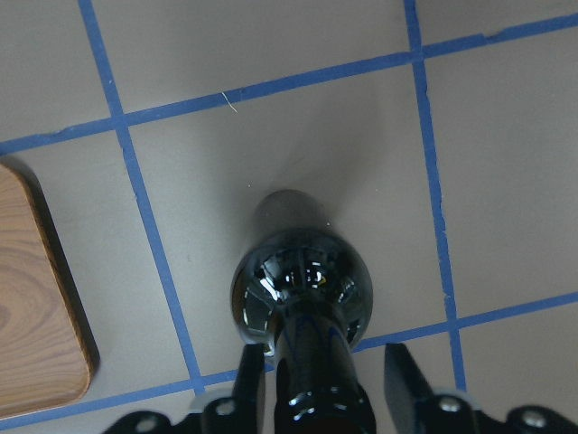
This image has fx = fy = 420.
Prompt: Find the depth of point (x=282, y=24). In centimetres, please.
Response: It's about 31.7 cm away.

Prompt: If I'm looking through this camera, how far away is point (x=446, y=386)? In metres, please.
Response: Roughly 0.395 m from the viewpoint.

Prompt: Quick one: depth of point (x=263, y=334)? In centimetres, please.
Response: Maybe 19.4 cm.

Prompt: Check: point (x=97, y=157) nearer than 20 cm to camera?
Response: no

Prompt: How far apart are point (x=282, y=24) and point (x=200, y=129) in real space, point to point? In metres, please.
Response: About 0.101 m.

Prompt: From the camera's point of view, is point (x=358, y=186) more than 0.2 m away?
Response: yes

